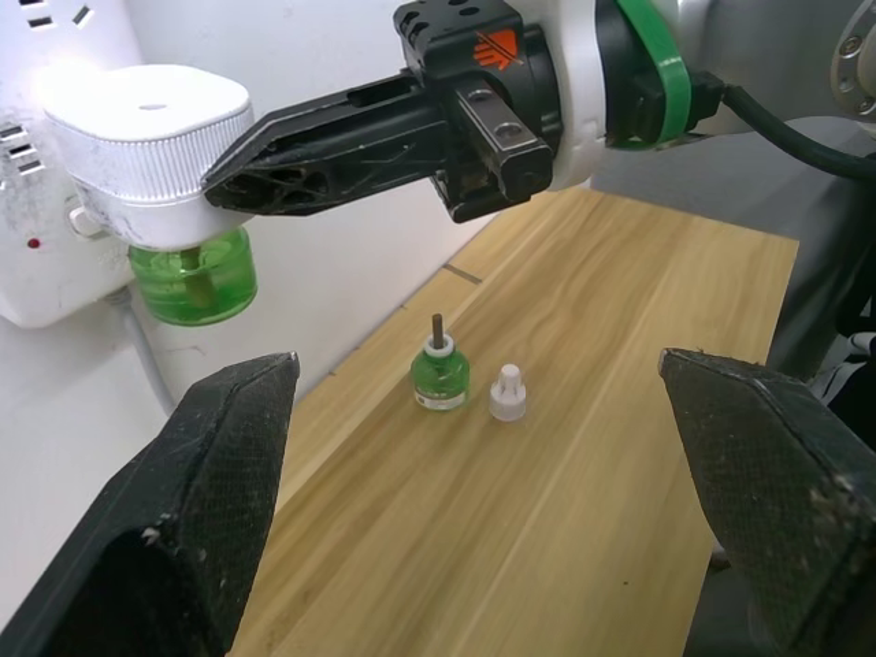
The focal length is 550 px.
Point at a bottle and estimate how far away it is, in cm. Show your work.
Location: (195, 281)
Edge pixels: (140, 292), (255, 270)
Size in pixels = √((255 - 140)² + (292 - 270)²) = 117 px
Physical size ≈ 4.1 cm
Distance = focal length × physical size / size in pixels = 550 × 4.1 / 117 = 19.3 cm
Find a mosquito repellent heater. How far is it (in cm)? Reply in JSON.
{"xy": [144, 129], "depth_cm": 15.2}
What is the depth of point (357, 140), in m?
0.151
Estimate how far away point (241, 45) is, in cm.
27.3
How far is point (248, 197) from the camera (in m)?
0.158
